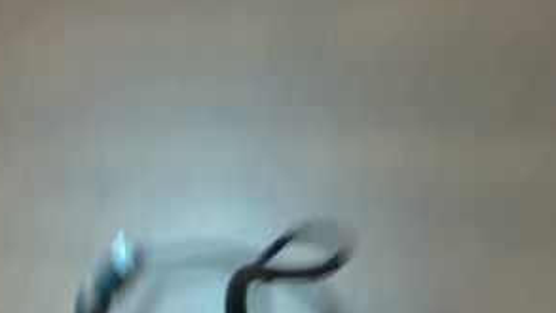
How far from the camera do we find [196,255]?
12.68 inches

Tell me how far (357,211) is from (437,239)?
0.041 m

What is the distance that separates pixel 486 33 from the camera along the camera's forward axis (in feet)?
1.012

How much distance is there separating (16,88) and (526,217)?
1.315ft

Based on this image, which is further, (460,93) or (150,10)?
(150,10)

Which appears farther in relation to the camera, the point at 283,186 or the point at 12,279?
the point at 12,279

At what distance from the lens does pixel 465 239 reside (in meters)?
0.261

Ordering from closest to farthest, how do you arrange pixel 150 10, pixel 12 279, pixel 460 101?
pixel 460 101, pixel 12 279, pixel 150 10

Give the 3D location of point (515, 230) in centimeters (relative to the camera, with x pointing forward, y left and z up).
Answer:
(25.4, -9.6, -3.0)

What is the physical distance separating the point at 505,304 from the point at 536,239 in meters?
0.029

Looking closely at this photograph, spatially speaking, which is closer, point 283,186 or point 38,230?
point 283,186

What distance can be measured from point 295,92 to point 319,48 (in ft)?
0.098

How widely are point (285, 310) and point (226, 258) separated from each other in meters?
0.046

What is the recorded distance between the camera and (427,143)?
0.293 meters

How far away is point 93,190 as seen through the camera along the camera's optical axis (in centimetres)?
38.5

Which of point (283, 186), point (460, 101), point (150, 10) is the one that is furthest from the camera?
point (150, 10)

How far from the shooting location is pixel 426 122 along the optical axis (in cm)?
29.9

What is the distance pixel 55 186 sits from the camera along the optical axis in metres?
0.405

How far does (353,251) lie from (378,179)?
0.122 ft

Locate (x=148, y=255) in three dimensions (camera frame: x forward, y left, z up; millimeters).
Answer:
(338, 72, -55)

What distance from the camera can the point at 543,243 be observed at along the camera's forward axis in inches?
9.70

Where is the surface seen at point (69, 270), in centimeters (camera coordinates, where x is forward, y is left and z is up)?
(36.1, 12.6, -6.9)

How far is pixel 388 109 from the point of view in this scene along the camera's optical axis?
0.313 m
